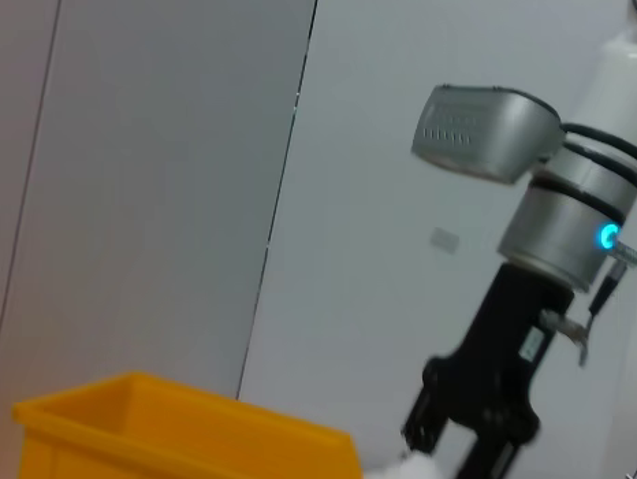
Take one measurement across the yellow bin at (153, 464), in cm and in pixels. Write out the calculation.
Actual span: about 22.4 cm
Endpoints: (21, 464), (358, 464)
Apparent span = 358 - 21 = 337 px
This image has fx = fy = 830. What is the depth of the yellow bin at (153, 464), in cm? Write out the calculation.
Depth = focal length * actual span / apparent span = 830 * 22.4 / 337 = 55.2 cm
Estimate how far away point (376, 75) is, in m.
0.92
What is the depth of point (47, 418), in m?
0.51
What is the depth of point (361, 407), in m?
0.93
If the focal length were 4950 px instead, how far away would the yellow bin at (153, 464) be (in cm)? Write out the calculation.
Depth = focal length * actual span / apparent span = 4950 * 22.4 / 337 = 329.0 cm
